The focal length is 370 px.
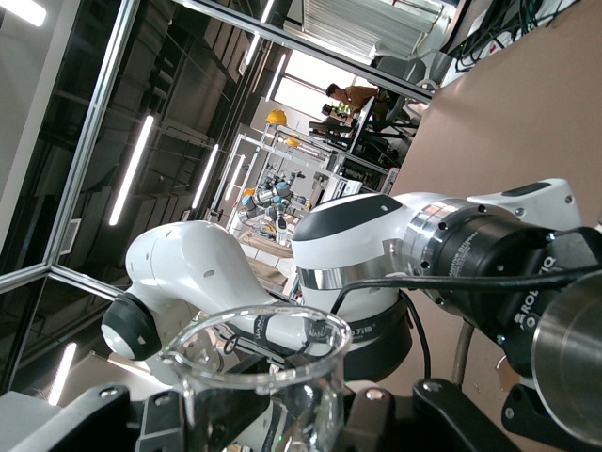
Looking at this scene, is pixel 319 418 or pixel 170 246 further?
pixel 170 246

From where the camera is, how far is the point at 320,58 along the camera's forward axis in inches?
51.73

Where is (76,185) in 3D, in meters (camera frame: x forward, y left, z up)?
(1.368, 0.858, 0.160)

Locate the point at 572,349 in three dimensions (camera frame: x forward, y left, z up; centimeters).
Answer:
(11.6, -8.6, -3.9)

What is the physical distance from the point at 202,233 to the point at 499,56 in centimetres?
83.5

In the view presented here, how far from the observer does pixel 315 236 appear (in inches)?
13.31

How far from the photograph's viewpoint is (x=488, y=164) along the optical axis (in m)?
0.709

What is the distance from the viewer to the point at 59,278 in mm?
1438

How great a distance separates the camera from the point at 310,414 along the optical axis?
9.8cm

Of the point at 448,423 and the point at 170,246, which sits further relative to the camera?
the point at 170,246

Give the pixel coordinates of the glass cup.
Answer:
(259,377)

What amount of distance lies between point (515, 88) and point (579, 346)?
2.488ft

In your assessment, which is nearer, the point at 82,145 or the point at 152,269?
the point at 152,269

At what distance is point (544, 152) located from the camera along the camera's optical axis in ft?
1.800

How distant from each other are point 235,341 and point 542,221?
24.1cm

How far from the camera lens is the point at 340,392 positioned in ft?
0.358

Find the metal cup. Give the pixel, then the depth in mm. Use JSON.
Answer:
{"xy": [574, 353], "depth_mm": 115}

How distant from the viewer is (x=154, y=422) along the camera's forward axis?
0.316ft

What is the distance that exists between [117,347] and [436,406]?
555 mm
